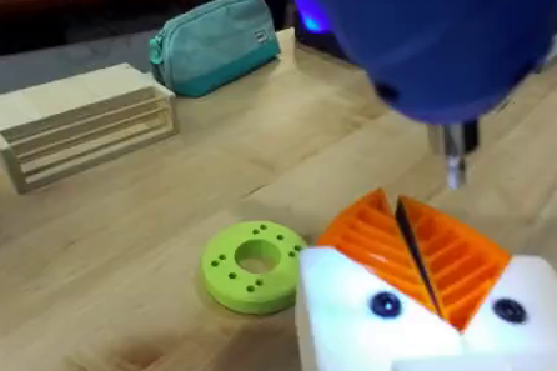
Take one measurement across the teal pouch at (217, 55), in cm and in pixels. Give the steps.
True span ≈ 10.4 cm
Edge pixels: (194, 9), (230, 80)
Apparent span = √((230 - 194)² + (80 - 9)²) = 80 px
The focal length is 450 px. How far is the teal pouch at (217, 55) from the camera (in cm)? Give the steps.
Distance = focal length · true span / apparent span = 450 · 10.4 / 80 = 58.5 cm
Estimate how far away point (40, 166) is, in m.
0.460
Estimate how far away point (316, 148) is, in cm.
53.7
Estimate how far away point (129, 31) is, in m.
1.483
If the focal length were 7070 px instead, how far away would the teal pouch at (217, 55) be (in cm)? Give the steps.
Distance = focal length · true span / apparent span = 7070 · 10.4 / 80 = 919.1 cm
